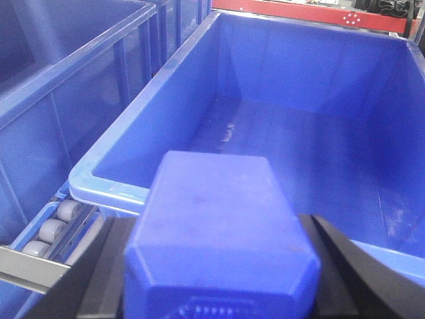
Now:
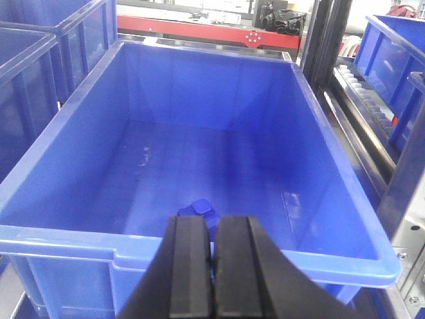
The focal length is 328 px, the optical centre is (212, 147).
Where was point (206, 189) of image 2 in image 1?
[291, 173]
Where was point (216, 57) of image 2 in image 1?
[317, 31]
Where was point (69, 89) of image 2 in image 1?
[162, 61]
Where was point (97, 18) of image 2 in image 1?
out of view
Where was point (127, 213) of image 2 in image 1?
hidden
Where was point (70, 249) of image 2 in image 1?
hidden
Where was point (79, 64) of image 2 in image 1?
[173, 38]
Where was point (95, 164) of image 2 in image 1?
[181, 134]
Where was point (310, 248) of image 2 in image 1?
[412, 254]
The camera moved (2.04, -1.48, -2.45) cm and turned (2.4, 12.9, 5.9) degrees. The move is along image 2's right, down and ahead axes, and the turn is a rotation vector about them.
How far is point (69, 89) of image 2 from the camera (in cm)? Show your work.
In image 1: (162, 61)
Lens distortion: small
Corrected for the turn = (162, 61) rotated by (-2.4, -12.9, -5.9) degrees = (75, 80)
Disparity in y = 80 - 89 = -9 px, too small to triangulate
Estimated depth ≈ 70.0 cm
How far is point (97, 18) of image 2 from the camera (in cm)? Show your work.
In image 1: out of view, so can't triangulate
Estimated depth ≈ 86.2 cm
